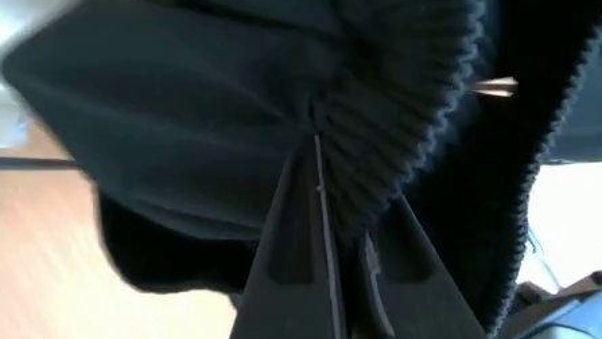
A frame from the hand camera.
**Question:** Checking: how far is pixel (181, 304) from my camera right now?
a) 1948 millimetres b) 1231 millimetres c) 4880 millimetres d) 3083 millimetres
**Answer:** b

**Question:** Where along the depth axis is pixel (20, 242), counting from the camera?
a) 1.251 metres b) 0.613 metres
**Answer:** a

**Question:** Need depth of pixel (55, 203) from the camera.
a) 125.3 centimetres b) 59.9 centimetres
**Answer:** a

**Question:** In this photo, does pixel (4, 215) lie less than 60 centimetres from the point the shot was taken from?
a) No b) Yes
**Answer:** a

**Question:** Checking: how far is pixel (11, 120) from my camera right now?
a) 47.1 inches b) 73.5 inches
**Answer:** a

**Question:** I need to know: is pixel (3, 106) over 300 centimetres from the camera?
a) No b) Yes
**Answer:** a

